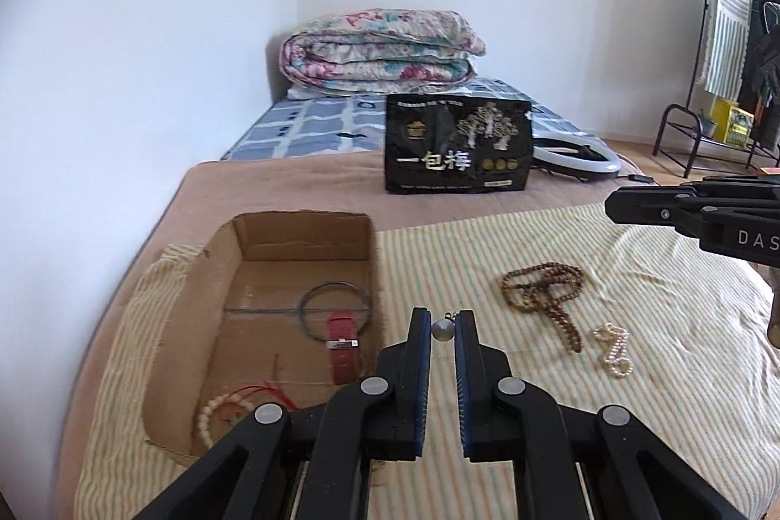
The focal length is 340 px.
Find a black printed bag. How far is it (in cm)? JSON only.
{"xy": [458, 150], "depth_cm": 51.0}
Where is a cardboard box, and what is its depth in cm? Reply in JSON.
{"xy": [306, 230], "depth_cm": 34.9}
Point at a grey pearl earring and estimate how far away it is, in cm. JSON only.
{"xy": [442, 330], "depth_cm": 11.5}
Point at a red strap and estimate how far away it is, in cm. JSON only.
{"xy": [343, 346], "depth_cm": 22.3}
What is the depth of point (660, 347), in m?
0.29
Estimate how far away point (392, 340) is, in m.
0.29
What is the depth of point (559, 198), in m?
0.55
